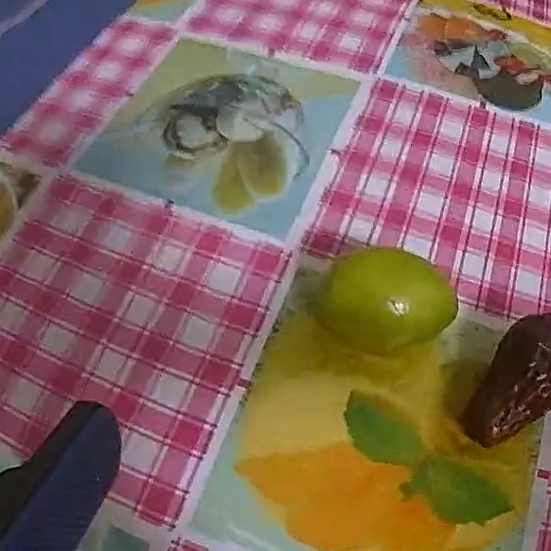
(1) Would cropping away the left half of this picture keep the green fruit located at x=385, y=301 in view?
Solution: yes
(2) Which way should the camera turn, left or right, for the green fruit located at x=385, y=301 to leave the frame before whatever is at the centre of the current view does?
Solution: left
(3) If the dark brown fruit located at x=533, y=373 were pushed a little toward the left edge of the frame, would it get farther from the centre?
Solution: no
